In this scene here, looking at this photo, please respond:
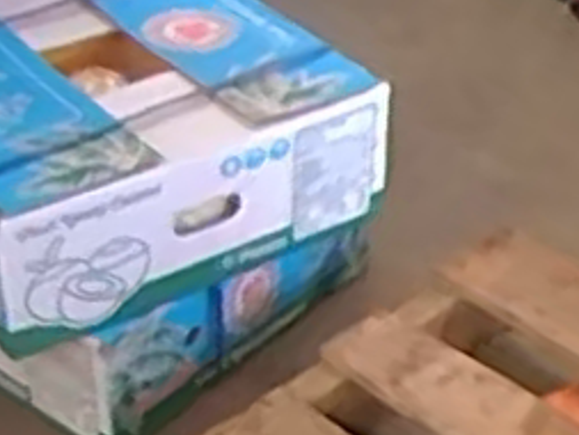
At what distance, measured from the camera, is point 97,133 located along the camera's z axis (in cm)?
129.3

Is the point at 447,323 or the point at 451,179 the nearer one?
the point at 447,323

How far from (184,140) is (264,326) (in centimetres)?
32.1

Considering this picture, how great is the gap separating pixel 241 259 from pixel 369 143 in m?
0.181

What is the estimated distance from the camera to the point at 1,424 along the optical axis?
1552mm

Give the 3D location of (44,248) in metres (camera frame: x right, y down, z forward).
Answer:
(-0.212, 0.027, 1.229)

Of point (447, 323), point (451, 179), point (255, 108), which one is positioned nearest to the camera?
point (255, 108)

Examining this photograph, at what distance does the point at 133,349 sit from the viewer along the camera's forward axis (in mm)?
1360

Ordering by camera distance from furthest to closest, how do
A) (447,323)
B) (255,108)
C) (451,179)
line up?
(451,179) → (447,323) → (255,108)

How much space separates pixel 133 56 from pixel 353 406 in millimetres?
434

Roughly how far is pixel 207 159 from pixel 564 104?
0.844m

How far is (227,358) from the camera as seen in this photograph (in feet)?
4.977

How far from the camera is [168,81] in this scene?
1395 mm

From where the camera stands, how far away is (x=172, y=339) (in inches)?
55.58

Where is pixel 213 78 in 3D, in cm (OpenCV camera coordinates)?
(-7.5, -13.7, 141.2)

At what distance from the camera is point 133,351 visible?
4.474 feet

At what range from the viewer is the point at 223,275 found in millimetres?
1404

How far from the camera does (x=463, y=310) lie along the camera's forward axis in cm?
151.5

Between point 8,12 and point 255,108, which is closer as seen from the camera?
point 255,108

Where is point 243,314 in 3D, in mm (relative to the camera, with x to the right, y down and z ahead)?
(-49, 104, 1515)

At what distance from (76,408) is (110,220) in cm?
23.1

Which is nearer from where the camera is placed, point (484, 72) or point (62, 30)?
point (62, 30)

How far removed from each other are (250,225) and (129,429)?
0.239m
